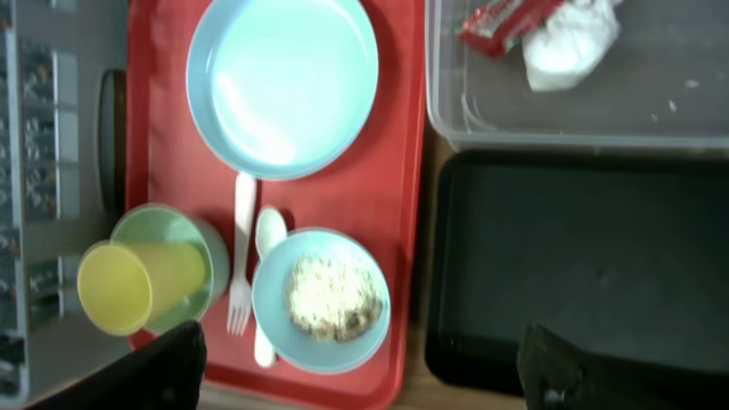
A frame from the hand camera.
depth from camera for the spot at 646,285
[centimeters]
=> Measured from the camera, the spot at 646,285 is 28.3 centimetres away.
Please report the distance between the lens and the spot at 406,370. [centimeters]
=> The spot at 406,370 sits 33.5 centimetres from the camera.
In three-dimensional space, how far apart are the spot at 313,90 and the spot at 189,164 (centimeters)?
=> The segment joining the spot at 313,90 and the spot at 189,164 has a length of 15.2 centimetres.
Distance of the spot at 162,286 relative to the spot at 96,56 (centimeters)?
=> The Euclidean distance from the spot at 96,56 to the spot at 162,286 measures 23.6 centimetres.
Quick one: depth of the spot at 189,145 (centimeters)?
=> From the look of it, the spot at 189,145 is 37.5 centimetres from the camera.
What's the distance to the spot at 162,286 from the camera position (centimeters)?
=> From the viewpoint of this photo, the spot at 162,286 is 30.5 centimetres away.
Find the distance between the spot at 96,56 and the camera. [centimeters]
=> In camera coordinates, the spot at 96,56 has a depth of 35.5 centimetres.
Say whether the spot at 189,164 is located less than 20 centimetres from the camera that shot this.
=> No.
